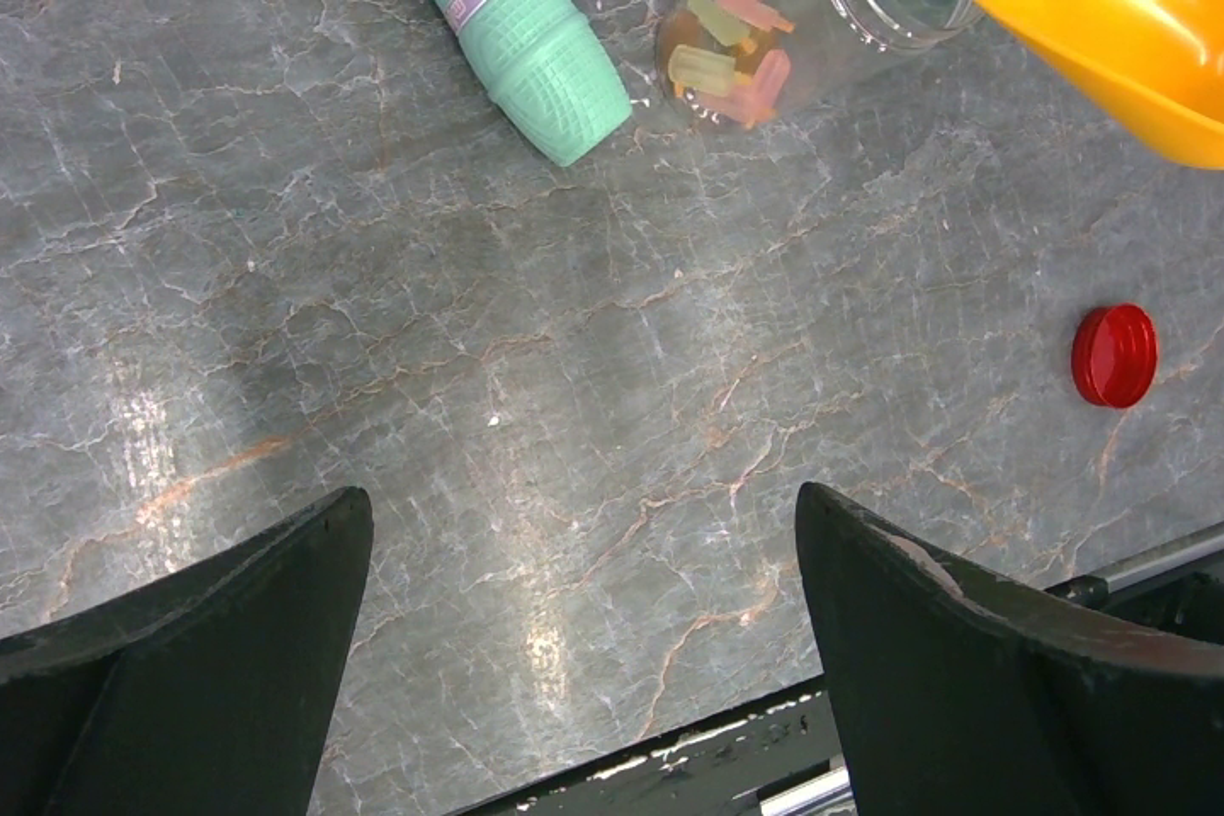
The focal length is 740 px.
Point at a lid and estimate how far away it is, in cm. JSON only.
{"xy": [1116, 340], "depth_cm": 44.5}
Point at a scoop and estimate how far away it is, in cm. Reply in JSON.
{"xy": [1185, 63], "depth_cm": 21.9}
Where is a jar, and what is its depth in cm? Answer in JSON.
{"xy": [755, 55], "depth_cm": 28.8}
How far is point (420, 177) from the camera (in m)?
0.28
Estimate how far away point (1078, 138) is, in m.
0.43
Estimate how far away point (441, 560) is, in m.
0.30
